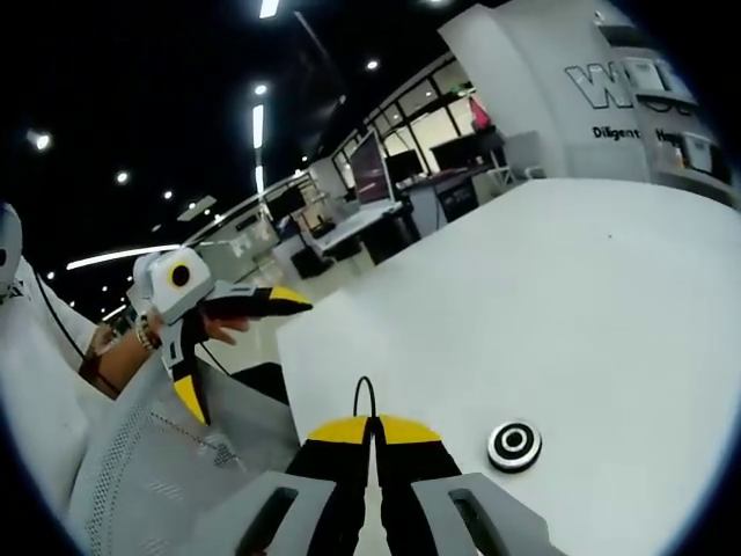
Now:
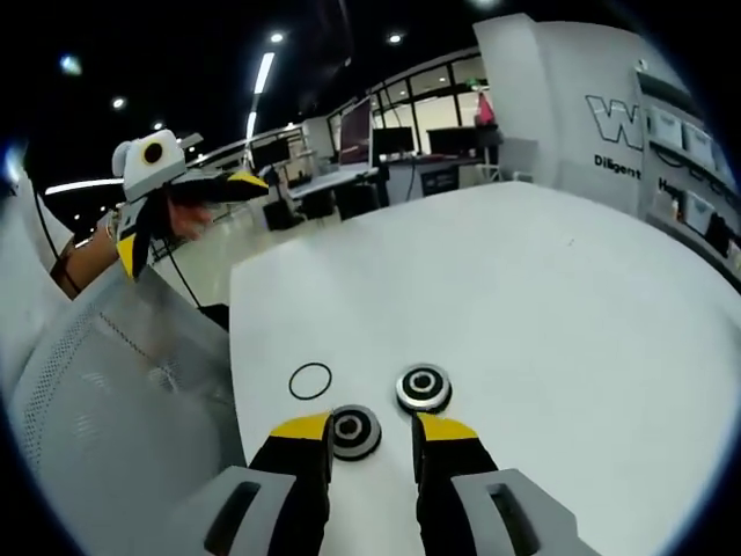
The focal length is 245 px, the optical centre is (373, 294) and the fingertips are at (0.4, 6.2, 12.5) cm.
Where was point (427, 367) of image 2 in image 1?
[517, 422]
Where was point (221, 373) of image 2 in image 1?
[292, 447]
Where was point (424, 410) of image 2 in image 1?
[518, 467]
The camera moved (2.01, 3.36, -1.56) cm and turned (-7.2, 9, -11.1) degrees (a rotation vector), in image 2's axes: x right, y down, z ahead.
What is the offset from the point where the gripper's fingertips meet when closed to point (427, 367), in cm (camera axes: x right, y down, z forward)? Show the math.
Same point in image 1: (517, 422)
Lens distortion: too large to triangulate
Depth by eye ≈ 18.6 cm
Right of the camera ≈ 4.3 cm
Down from the camera ≈ 5.8 cm
Offset = (right, down, depth) − fingertips = (4.3, 5.8, 18.6) − (0.4, 6.2, 12.5) = (3.9, -0.4, 6.1) cm
Is that point where the fingertips would close? no
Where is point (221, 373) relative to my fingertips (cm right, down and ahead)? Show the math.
Same point in image 1: (292, 447)
Lens distortion: too large to triangulate
Depth by eye ≈ 26.6 cm
Right of the camera ≈ -20.0 cm
Down from the camera ≈ 10.4 cm
Offset = (right, down, depth) − fingertips = (-20.0, 10.4, 26.6) − (0.4, 6.2, 12.5) = (-20.4, 4.2, 14.1) cm
Is that point where the fingertips would close? no
